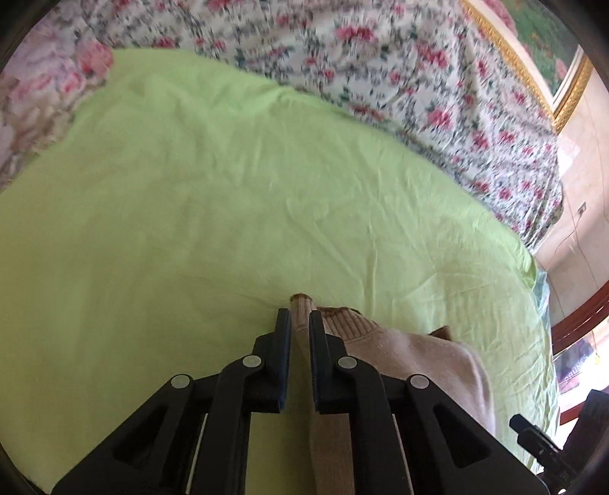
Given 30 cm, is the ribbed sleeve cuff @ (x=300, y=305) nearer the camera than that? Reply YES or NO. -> YES
